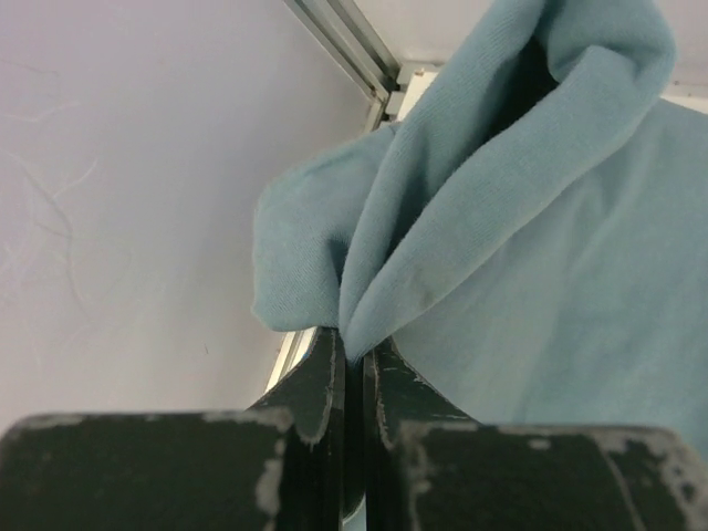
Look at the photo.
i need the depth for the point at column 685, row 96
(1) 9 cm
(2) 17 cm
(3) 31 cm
3

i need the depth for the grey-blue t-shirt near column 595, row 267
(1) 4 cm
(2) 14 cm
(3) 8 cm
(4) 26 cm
4

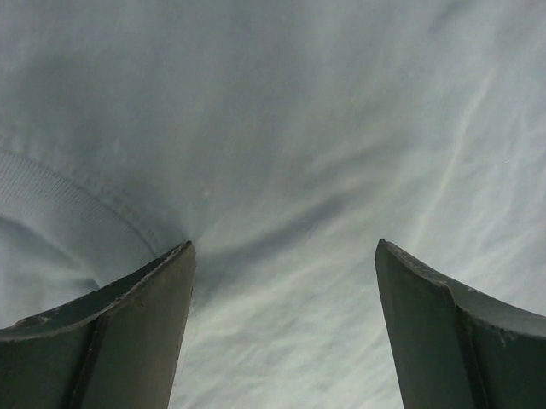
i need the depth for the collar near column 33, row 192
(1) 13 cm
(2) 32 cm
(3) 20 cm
1

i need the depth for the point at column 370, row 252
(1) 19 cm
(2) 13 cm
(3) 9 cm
1

